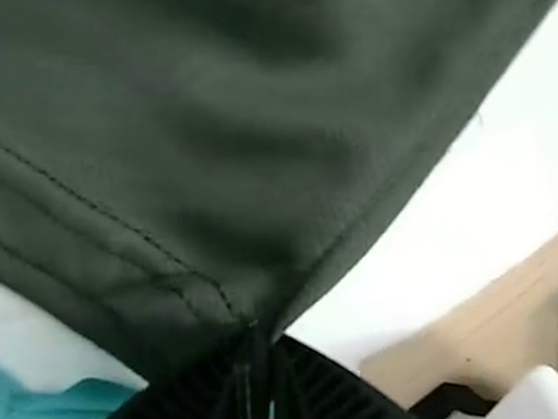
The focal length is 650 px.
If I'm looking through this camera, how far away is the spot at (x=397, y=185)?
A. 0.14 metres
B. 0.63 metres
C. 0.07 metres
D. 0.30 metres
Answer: A
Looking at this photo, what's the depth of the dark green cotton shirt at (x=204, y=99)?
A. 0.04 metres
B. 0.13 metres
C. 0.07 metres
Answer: B
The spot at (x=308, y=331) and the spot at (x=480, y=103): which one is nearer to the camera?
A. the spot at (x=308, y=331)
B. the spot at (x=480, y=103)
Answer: B
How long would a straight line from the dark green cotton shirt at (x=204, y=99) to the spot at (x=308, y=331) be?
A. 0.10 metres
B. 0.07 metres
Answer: B
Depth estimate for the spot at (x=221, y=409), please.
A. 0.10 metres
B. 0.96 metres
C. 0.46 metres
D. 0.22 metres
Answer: A
